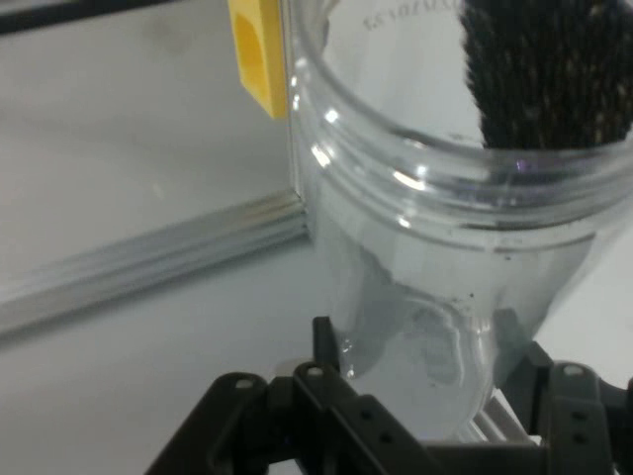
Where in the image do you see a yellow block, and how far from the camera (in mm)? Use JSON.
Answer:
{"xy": [259, 48], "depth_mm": 889}

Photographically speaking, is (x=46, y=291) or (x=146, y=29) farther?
(x=146, y=29)

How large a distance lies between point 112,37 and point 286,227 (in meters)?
0.91

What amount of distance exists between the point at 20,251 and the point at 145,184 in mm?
248

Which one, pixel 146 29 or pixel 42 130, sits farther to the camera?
pixel 146 29

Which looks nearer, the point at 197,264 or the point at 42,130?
the point at 197,264

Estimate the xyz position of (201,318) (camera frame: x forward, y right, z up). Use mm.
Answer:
(869, -168, -118)

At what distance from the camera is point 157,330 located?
852 millimetres

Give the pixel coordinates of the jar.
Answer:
(436, 247)

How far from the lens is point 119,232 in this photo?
1.04m

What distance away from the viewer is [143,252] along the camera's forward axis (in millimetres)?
902

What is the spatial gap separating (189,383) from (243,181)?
18.54 inches

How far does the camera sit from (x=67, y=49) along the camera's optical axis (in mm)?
1502

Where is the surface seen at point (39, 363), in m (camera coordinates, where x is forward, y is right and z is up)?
(0.810, -0.373, -0.170)

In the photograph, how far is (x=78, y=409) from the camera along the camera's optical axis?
0.76m

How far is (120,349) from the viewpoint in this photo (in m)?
0.83

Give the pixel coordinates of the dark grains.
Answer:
[550,70]

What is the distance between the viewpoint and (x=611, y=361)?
1.264 feet

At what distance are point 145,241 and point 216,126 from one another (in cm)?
44.3

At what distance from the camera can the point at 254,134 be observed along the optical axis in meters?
1.26
